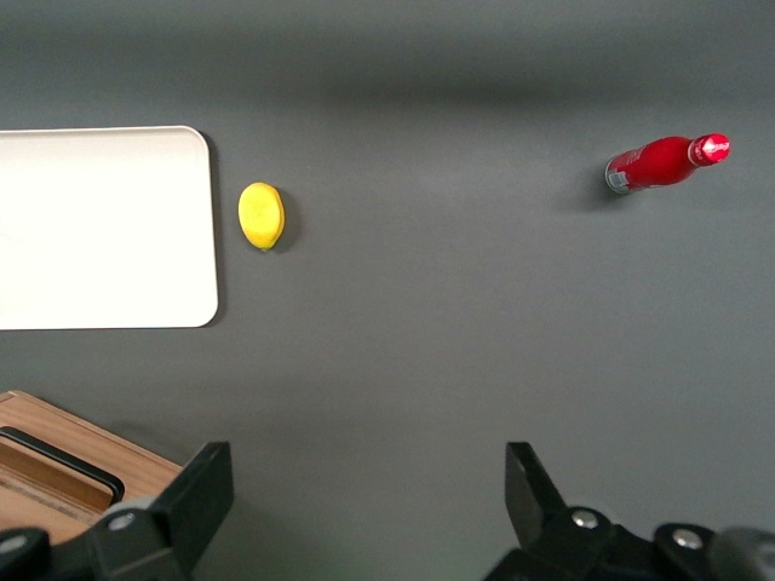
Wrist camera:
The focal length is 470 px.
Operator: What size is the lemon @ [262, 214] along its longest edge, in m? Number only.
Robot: 0.083
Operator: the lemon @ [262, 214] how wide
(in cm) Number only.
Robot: 5.6
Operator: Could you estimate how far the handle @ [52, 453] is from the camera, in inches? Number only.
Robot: 21.5
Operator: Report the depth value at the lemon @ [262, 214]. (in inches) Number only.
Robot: 23.3
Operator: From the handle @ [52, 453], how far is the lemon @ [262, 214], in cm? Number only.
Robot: 37.7
